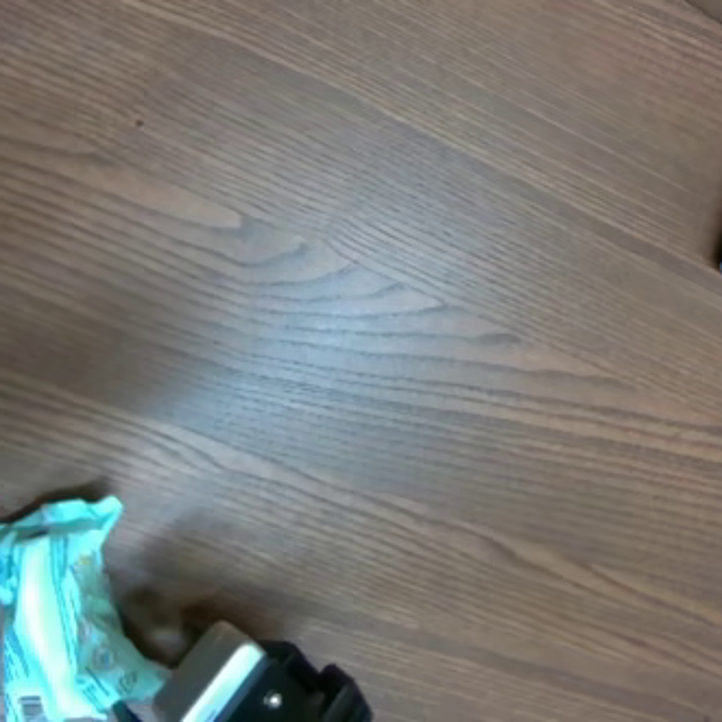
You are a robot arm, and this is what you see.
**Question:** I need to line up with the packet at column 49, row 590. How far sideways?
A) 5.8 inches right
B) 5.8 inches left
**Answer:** B)

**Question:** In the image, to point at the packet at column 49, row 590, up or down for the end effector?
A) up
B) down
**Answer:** B)

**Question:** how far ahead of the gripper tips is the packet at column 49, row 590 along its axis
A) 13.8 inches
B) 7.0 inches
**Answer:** B)

